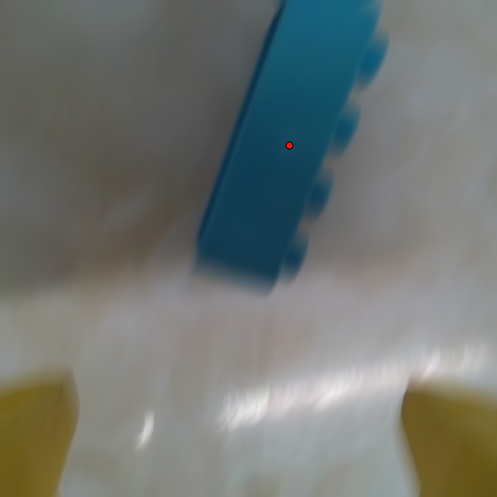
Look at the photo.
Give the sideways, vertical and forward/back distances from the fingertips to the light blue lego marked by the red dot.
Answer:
0.010 m right, then 0.054 m up, then 0.018 m forward
